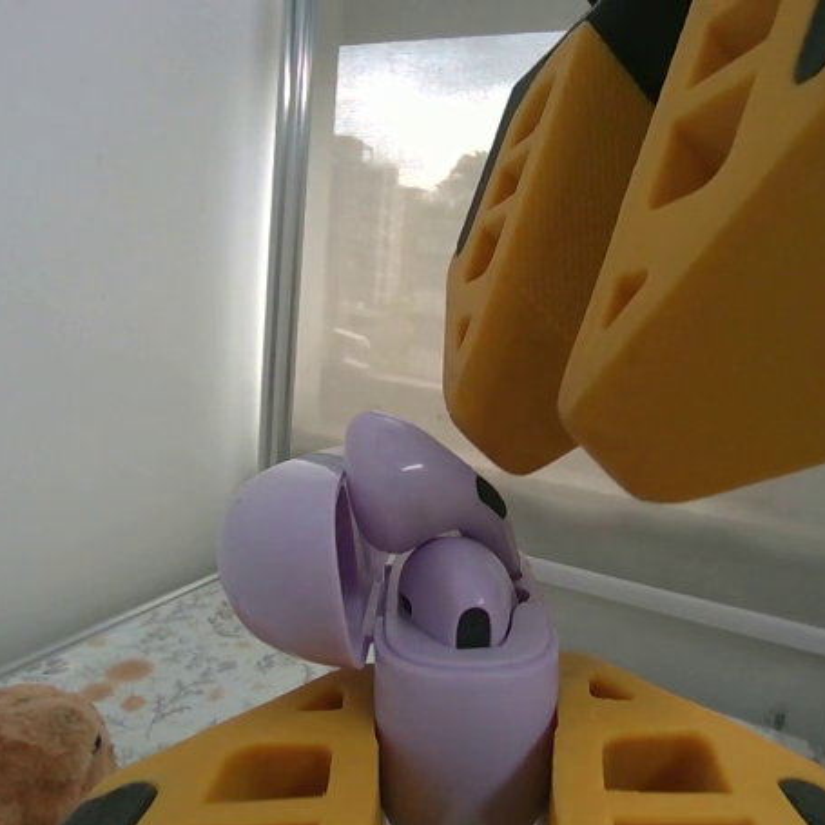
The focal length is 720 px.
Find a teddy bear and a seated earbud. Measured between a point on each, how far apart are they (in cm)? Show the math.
Teddy bear: at (11, 757), depth ≈ 41.1 cm
Seated earbud: at (454, 593), depth ≈ 7.4 cm
Difference in the image plane ≈ 30.7 cm
Depth difference = 41.1 − 7.4 = 33.7 cm
Total distance = √(difference in the image plane² + depth difference²) = √(30.7² + 33.7²) = 45.6 cm
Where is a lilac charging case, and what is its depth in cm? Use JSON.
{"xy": [463, 724], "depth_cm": 6.9}
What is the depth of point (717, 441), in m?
0.066
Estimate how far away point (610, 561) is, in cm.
84.1
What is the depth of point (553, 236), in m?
0.101
